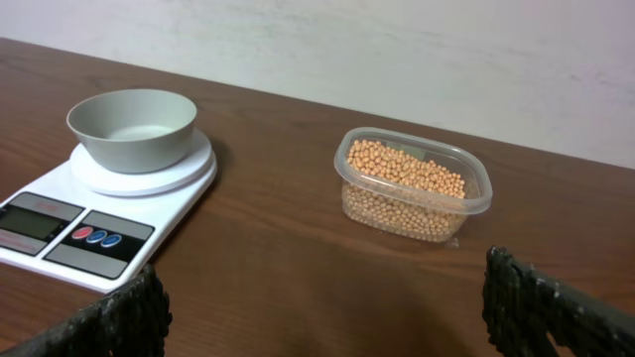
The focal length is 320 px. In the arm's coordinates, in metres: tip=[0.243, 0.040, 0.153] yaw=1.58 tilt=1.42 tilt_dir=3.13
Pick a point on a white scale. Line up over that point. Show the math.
White scale: pixel (89, 219)
Where the gripper would land: below the image
Gap right in the image ~ -0.189 m
Gap up in the image ~ 0.160 m
Image right, in the arm's axes = (cos(yaw), sin(yaw)) = (cos(1.58), sin(1.58)) = (-0.009, 1.000)
Image up, in the arm's axes = (-sin(yaw), cos(yaw)) = (-1.000, -0.009)
Move = gap right * image right + gap up * image up = -0.189 * (-0.009, 1.000) + 0.160 * (-1.000, -0.009) = (-0.158, -0.190) m
Target = tip + move = (0.243, 0.040) + (-0.158, -0.190) = (0.085, -0.150) m
Length of the move = sqrt((-0.158)**2 + (-0.190)**2) = 0.247 m
Lined up before the move (within 0.02 m)? 0.247 >= 0.02, so no
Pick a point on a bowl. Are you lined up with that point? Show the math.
Bowl: pixel (131, 124)
Where the gripper would land: below the image
Gap right in the image ~ -0.207 m
Gap up in the image ~ 0.290 m
Image right, in the arm's axes = (cos(yaw), sin(yaw)) = (cos(1.58), sin(1.58)) = (-0.009, 1.000)
Image up, in the arm's axes = (-sin(yaw), cos(yaw)) = (-1.000, -0.009)
Move = gap right * image right + gap up * image up = -0.207 * (-0.009, 1.000) + 0.290 * (-1.000, -0.009) = (-0.288, -0.210) m
Target = tip + move = (0.243, 0.040) + (-0.288, -0.210) = (-0.045, -0.170) m
Length of the move = sqrt((-0.288)**2 + (-0.210)**2) = 0.356 m
Lined up (within 0.02 m)? 0.356 >= 0.02, so no
